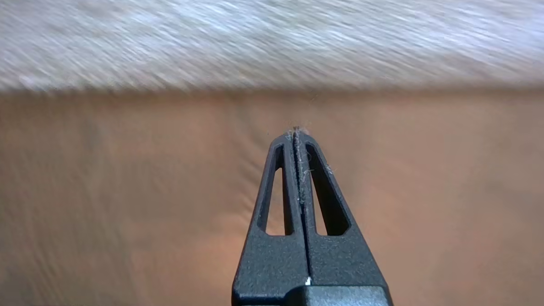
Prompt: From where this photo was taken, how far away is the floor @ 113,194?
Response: About 0.294 meters

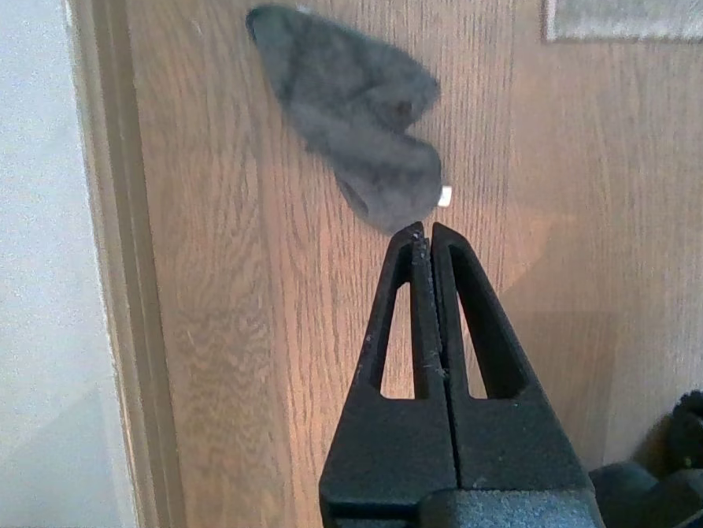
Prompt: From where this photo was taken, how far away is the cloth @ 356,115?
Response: About 0.480 meters

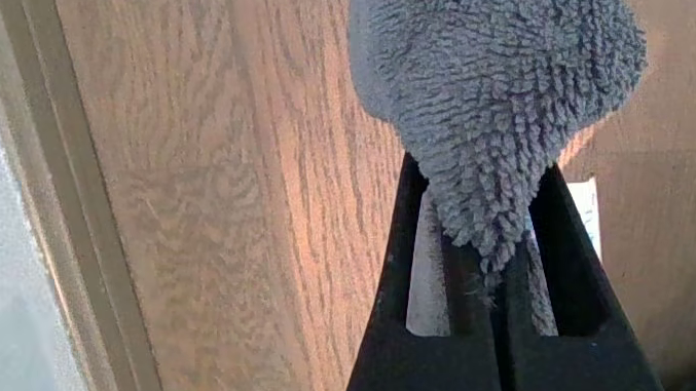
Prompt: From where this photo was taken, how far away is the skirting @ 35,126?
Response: About 0.441 meters

